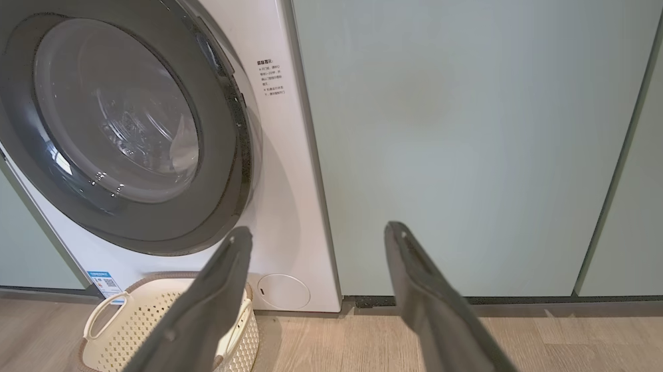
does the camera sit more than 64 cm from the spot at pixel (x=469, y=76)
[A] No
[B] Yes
A
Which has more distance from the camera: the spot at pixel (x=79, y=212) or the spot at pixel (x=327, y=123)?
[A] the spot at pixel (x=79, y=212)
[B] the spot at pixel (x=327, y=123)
A
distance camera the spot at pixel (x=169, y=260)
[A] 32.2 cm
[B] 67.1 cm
B
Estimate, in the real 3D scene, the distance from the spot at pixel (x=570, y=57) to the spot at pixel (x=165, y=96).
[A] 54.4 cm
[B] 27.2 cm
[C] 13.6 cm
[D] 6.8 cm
A
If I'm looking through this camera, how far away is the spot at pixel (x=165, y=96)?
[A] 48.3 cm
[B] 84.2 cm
A
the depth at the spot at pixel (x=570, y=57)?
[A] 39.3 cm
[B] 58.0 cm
A
